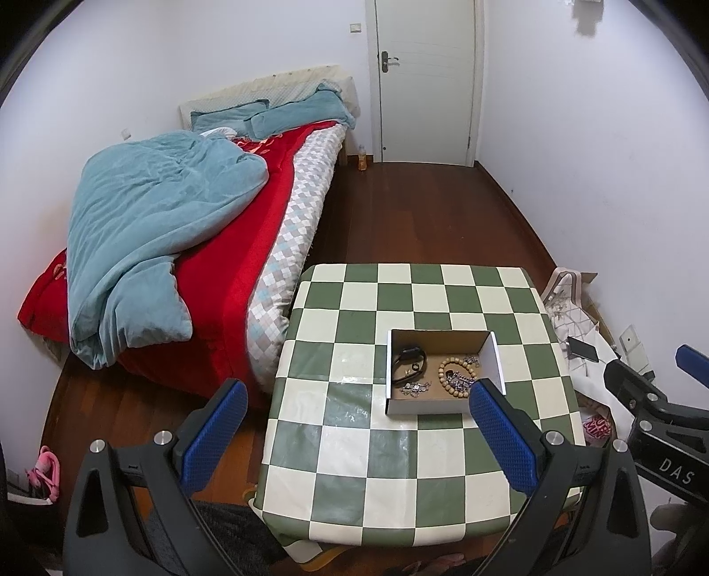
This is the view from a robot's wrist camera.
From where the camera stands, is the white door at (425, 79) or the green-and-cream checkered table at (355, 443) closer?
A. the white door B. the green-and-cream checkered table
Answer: B
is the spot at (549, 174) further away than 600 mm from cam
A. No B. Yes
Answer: B
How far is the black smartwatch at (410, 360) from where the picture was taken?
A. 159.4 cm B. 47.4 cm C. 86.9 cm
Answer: B
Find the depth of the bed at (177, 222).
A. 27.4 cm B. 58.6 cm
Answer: B
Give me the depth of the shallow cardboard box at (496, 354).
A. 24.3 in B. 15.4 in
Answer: B
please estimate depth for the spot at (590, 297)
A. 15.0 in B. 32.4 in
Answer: B
